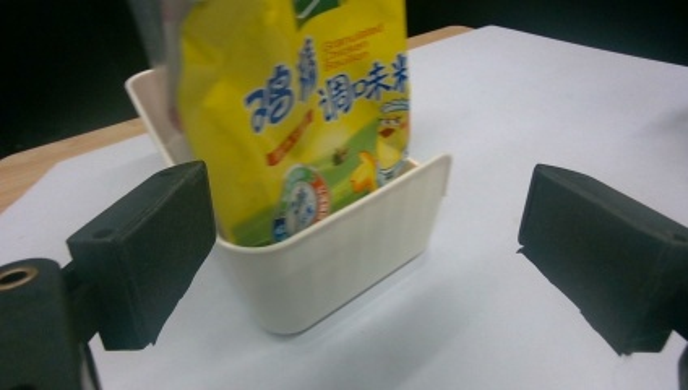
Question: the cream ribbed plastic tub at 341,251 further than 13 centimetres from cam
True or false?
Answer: True.

